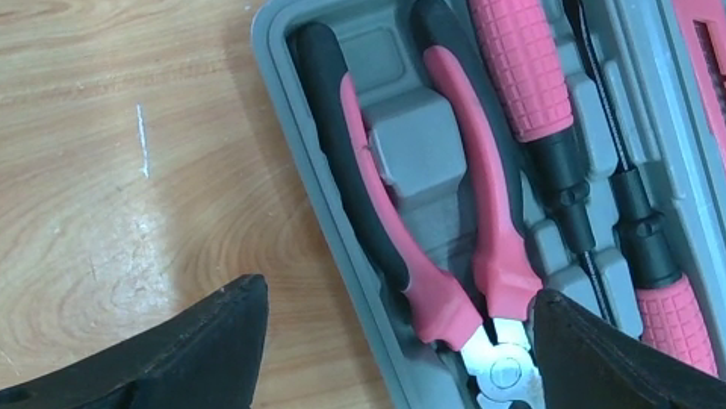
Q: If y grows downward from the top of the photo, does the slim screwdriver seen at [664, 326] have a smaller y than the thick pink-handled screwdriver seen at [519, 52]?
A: no
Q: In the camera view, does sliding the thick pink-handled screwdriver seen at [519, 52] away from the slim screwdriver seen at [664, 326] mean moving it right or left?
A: left
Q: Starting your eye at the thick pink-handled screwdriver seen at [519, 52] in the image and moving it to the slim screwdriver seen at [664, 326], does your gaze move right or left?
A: right
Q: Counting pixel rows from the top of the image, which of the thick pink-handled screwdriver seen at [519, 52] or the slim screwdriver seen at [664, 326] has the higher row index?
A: the slim screwdriver
